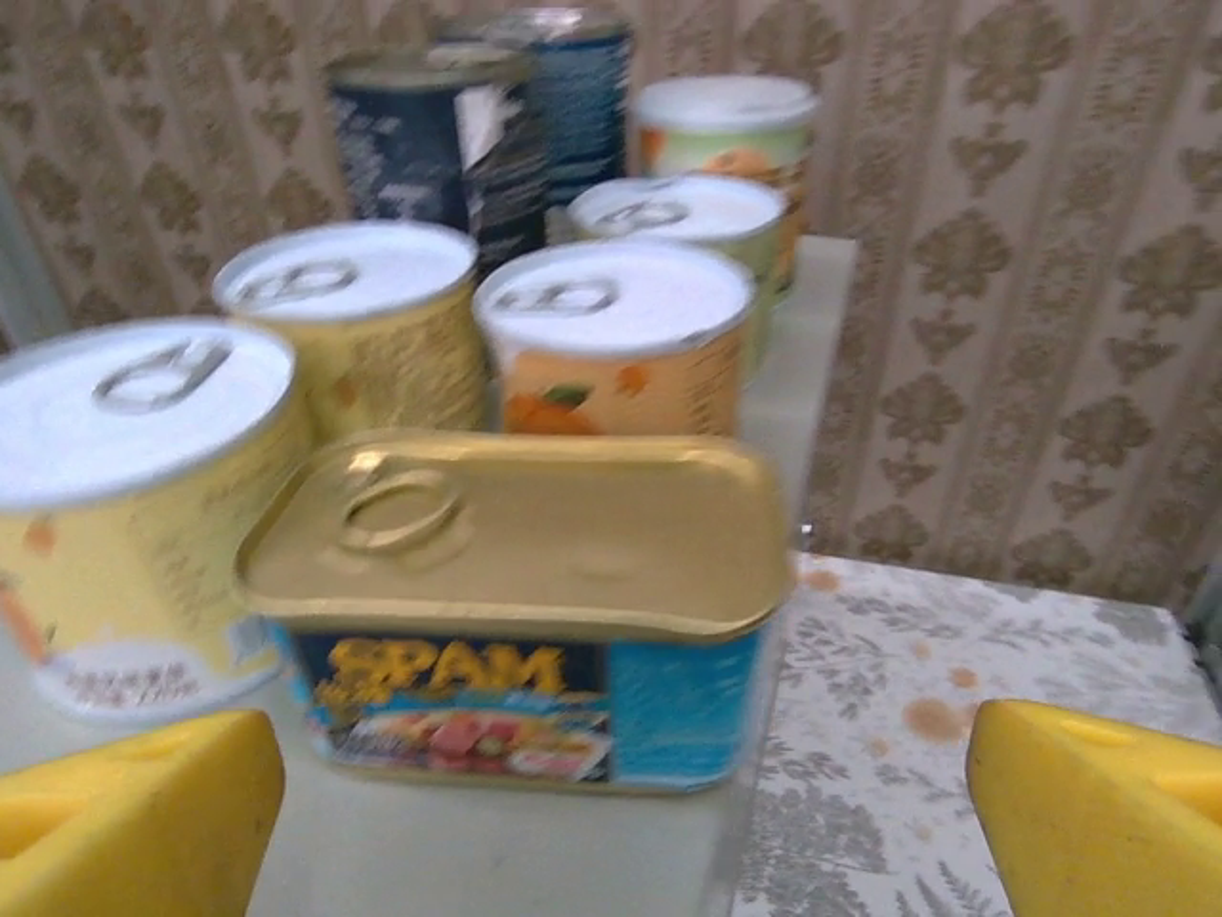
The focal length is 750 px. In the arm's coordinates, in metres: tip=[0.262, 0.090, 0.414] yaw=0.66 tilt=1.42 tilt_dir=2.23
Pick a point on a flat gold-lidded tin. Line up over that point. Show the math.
Flat gold-lidded tin: pixel (526, 612)
Going straight down, the gripper lands at: (627, 785)
Error right in the image: about -0.016 m
Error up in the image: about 0.031 m
Image right, in the arm's axes = (cos(yaw), sin(yaw)) = (cos(0.66), sin(0.66)) = (0.790, 0.613)
Image up, in the arm's axes = (-sin(yaw), cos(yaw)) = (-0.613, 0.790)
Move = error right * image right + error up * image up = -0.016 * (0.790, 0.613) + 0.031 * (-0.613, 0.790) = (-0.032, 0.015) m
Goal = tip + move = (0.262, 0.090) + (-0.032, 0.015) = (0.230, 0.105) m
Length of the move = sqrt((-0.032)^2 + 0.015^2) = 0.035 m
Lined up before the move (within 0.02 m)? 0.035 >= 0.02, so no
